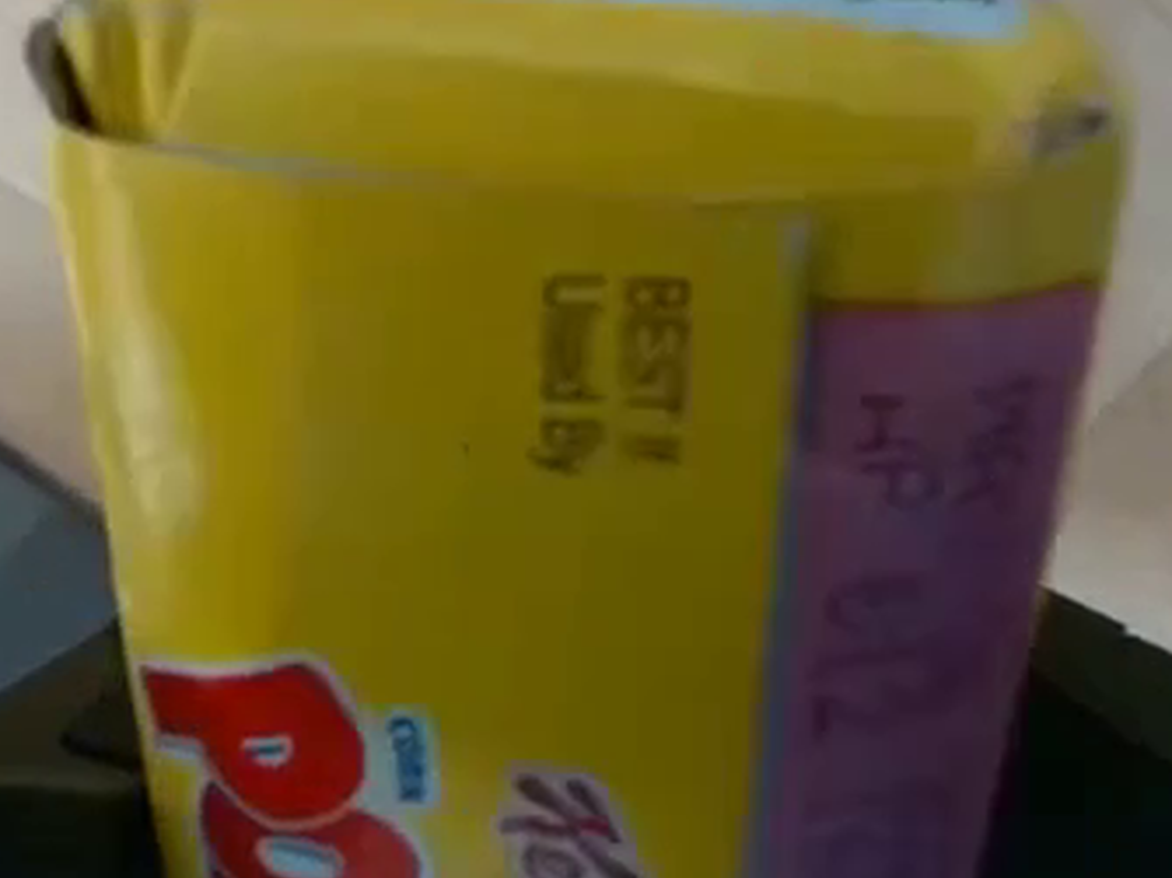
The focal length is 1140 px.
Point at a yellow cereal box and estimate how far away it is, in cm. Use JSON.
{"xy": [589, 204], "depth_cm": 4.8}
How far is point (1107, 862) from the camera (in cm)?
6.3
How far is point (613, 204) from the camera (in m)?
0.048
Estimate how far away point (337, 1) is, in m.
0.053
